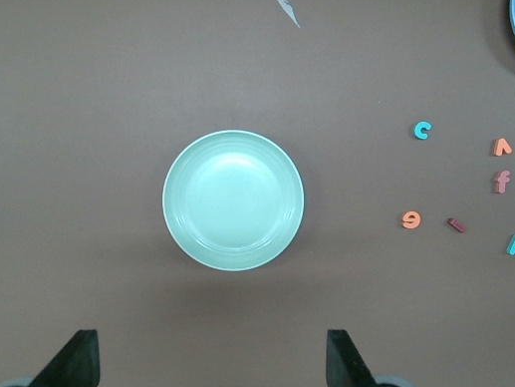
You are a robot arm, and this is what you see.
Operator: What is the two-direction offset between the gripper axis and the green plate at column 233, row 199 (mm)? Answer in a sentence.
Robot: The lateral and vertical move bringing the gripper in line with the green plate is 3 mm to the right and 16 mm up.
Operator: Determine the axial distance between the fingertips and the green plate. Answer in mm. Answer in a sentence.
Robot: Moving straight along its axis, the tool tip reaches the level of the green plate after 396 mm.
